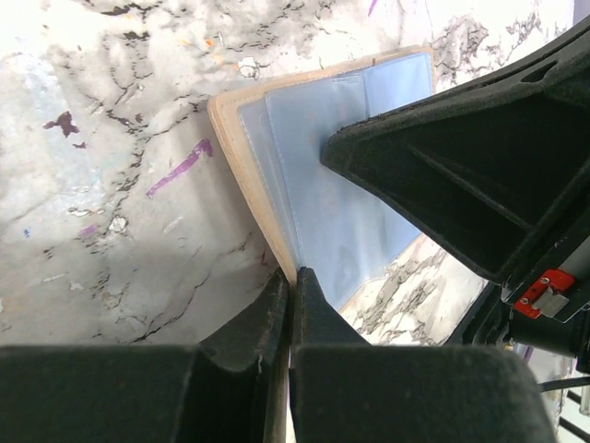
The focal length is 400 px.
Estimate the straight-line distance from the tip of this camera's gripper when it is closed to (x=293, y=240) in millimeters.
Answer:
14

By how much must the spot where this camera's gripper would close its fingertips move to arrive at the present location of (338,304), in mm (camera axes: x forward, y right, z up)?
(34, 20, -17)

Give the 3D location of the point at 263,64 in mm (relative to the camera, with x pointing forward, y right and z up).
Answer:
(141, -11, 55)

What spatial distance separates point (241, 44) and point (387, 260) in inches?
5.21

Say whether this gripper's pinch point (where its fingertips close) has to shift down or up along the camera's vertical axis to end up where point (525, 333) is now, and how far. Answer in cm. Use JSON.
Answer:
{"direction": "down", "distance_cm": 8.4}

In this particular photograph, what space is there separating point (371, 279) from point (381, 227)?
0.028m

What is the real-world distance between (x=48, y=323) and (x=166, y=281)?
0.032 meters

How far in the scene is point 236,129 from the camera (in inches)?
5.09

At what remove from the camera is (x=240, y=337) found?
83 millimetres

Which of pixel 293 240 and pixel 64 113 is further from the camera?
pixel 293 240

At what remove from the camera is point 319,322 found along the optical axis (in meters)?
0.091

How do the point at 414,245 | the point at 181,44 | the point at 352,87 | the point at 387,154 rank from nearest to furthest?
the point at 181,44
the point at 387,154
the point at 352,87
the point at 414,245

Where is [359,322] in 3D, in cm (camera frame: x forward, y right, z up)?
(20.6, 3.4, -5.3)

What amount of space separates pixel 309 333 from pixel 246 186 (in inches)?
2.51

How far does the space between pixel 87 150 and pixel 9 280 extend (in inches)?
1.40

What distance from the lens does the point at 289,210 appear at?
0.151 metres

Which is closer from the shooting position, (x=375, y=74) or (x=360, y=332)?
(x=375, y=74)

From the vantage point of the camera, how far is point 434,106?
0.125 m

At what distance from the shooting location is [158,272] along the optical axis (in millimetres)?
122

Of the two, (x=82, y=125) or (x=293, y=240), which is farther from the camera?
(x=293, y=240)

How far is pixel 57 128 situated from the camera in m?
0.099

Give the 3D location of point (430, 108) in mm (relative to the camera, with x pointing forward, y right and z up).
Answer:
(126, 44, 36)

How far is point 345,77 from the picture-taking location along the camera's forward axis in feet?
0.548

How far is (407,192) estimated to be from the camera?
146 millimetres

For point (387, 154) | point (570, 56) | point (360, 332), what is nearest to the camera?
point (570, 56)

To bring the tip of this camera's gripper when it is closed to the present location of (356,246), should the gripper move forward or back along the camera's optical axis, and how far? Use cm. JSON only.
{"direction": "forward", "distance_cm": 3.8}
